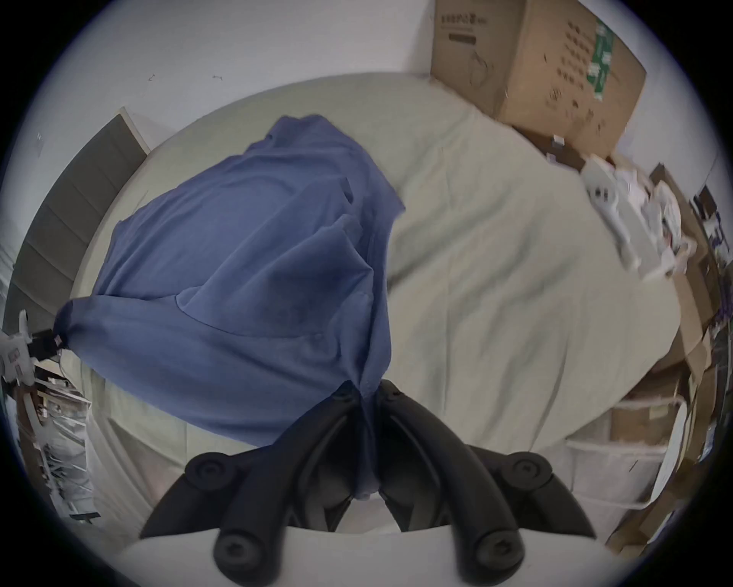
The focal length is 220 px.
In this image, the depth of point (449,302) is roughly 0.177m.
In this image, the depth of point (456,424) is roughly 0.137m.
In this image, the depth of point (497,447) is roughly 0.125m.
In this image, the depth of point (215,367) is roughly 0.154m.
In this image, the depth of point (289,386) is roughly 0.152m.
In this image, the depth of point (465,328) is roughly 0.167m.
